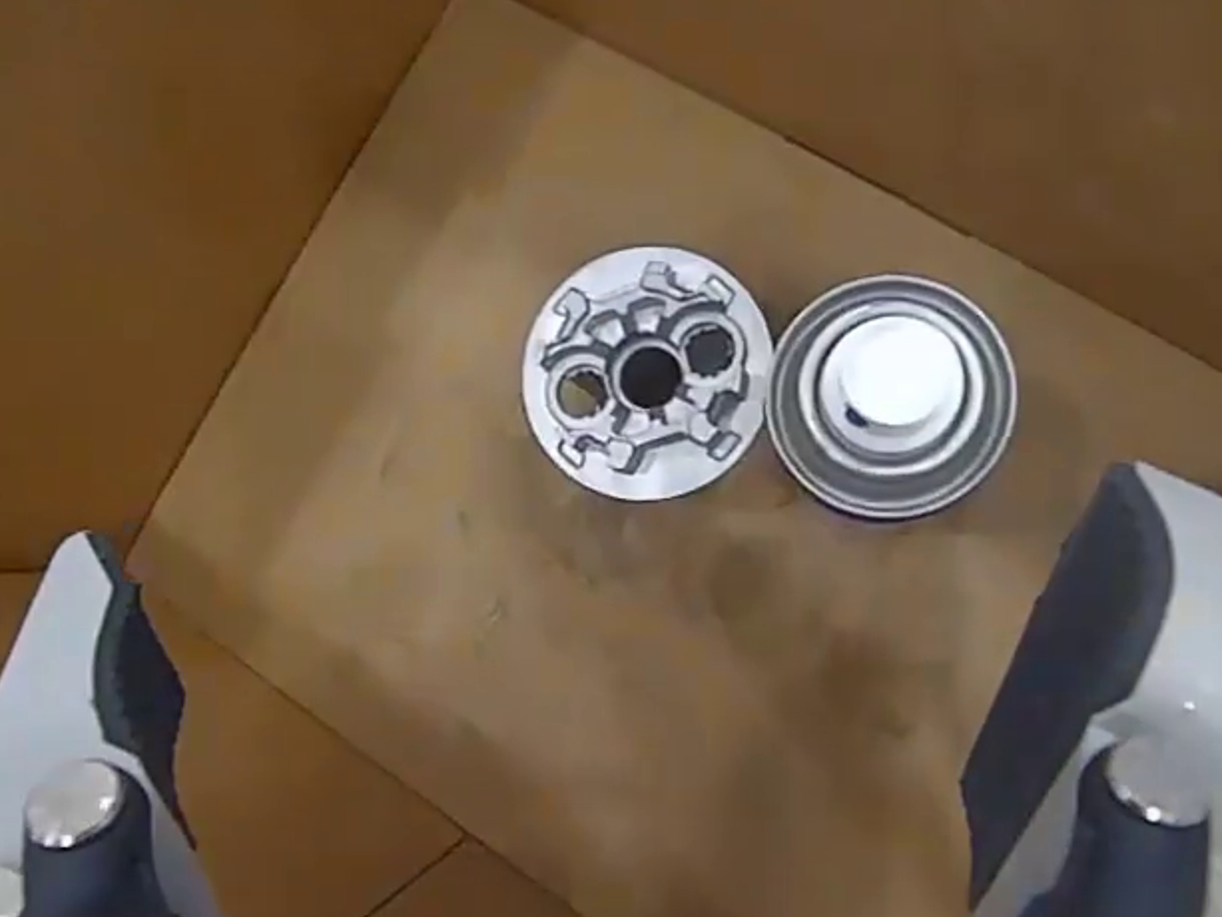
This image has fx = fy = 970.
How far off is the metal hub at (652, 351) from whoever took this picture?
0.216 metres
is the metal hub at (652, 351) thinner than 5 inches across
yes
